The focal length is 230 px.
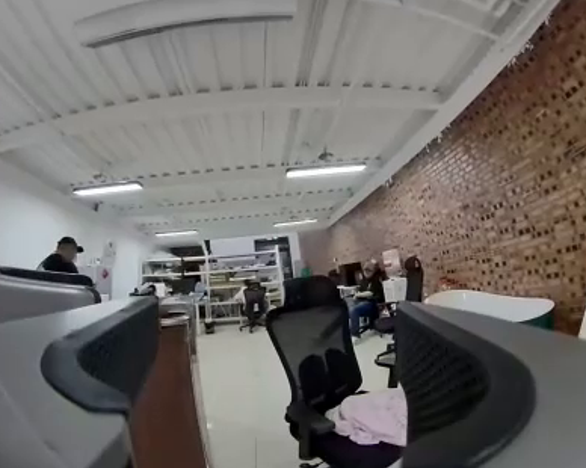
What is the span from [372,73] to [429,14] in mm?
966

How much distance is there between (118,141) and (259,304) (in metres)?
4.003

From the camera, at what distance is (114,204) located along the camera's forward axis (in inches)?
160.31

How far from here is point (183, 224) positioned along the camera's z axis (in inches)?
202.80

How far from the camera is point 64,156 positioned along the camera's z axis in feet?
7.078

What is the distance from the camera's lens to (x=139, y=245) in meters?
5.160

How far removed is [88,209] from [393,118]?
5664 millimetres

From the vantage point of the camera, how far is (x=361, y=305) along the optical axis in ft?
11.816

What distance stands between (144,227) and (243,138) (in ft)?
13.639

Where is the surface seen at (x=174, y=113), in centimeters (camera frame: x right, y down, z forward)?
(-111.9, -109.9, 176.2)

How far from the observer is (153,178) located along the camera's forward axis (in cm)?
325.9

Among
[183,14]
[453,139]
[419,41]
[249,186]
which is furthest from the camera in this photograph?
[249,186]

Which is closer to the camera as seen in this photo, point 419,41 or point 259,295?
point 419,41

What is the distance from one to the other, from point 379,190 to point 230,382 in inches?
146.34

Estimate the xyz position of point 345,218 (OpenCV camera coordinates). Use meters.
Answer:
(1.337, -0.384, 5.794)

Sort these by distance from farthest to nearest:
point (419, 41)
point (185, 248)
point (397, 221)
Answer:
1. point (185, 248)
2. point (397, 221)
3. point (419, 41)

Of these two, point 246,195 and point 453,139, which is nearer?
point 453,139

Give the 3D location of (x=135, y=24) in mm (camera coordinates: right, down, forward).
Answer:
(-899, -1150, 764)

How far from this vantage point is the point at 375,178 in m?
4.011

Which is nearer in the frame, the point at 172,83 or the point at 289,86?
the point at 172,83

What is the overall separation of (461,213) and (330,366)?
221.4 centimetres

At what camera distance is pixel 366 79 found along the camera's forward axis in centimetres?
193.6

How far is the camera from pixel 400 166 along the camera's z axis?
3.214m
